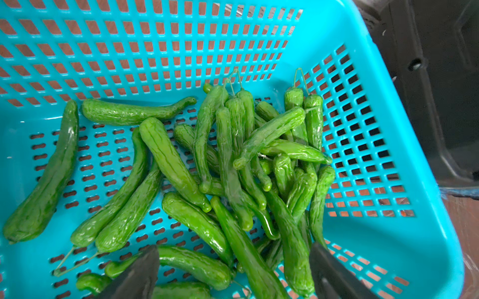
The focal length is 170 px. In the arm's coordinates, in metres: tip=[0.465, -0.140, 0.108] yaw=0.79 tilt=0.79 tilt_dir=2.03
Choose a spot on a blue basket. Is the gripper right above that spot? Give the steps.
Blue basket: at (388, 259)
Where the gripper would land: (215, 229)
Error right in the picture ~ 0.147 m
Error up in the picture ~ -0.023 m
Picture right, in the arm's axes = (cos(yaw), sin(yaw)) = (cos(0.79), sin(0.79)) = (0.704, 0.710)
Picture up, in the arm's axes = (-sin(yaw), cos(yaw)) = (-0.710, 0.704)
Move = error right * picture right + error up * picture up = 0.147 * (0.704, 0.710) + (-0.023) * (-0.710, 0.704) = (0.120, 0.088) m
Target = tip + move = (0.465, -0.140) + (0.120, 0.088) = (0.585, -0.052) m
Length of the move = sqrt(0.120**2 + 0.088**2) = 0.149 m
Lined up (within 0.02 m)? 0.149 >= 0.02, so no
